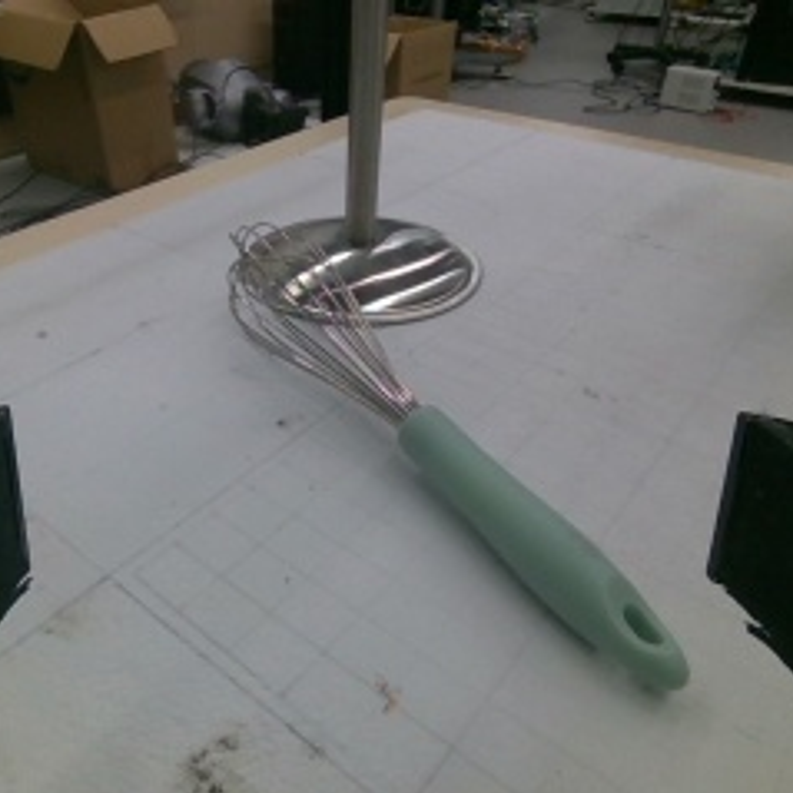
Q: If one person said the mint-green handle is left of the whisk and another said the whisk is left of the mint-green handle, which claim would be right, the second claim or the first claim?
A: The second claim.
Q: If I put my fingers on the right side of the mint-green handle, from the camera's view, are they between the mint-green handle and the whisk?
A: No.
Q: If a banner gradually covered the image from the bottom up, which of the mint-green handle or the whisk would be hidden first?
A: The mint-green handle.
